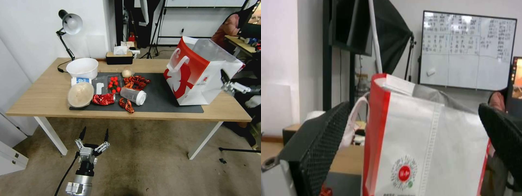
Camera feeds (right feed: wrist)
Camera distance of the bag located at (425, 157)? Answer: 24.3 centimeters
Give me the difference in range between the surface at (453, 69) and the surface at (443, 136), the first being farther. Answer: 228.0 centimeters
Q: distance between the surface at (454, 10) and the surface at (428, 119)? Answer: 284.4 centimeters
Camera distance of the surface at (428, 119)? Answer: 23.4 centimeters
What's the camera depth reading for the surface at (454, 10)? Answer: 263.2 centimeters
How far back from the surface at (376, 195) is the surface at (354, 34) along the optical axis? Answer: 91.8 centimeters
